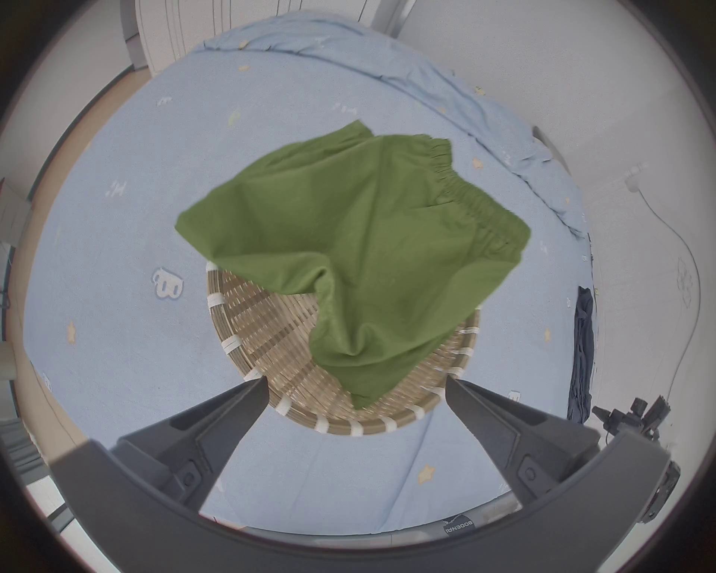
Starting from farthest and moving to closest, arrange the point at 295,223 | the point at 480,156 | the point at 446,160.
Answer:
the point at 480,156 > the point at 446,160 > the point at 295,223

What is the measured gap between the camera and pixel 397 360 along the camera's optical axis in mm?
157

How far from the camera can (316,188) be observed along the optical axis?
0.133m

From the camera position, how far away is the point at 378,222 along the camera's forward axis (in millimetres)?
193

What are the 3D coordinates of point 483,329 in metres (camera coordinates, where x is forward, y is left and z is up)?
(0.287, -0.214, -0.073)

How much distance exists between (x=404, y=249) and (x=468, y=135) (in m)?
0.489

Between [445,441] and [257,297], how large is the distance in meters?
0.337

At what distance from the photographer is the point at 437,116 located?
36.8 centimetres

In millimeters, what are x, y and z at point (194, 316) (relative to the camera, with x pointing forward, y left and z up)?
(180, 186, -34)

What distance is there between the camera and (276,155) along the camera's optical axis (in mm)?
157

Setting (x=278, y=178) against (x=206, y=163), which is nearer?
(x=278, y=178)

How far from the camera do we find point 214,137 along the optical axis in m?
0.215

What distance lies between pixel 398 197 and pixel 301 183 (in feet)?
0.353

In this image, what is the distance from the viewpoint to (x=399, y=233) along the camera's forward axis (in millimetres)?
193

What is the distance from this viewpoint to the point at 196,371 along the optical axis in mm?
170

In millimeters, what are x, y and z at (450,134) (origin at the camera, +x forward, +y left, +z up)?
(364, -228, 370)

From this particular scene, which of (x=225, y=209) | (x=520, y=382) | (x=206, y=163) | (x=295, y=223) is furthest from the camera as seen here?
(x=520, y=382)

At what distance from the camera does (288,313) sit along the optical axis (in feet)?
0.647

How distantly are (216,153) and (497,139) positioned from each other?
68.0cm

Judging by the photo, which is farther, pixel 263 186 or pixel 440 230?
pixel 440 230

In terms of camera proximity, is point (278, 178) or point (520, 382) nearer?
point (278, 178)

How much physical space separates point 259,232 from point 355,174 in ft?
0.305

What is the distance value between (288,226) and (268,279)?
4.6 cm
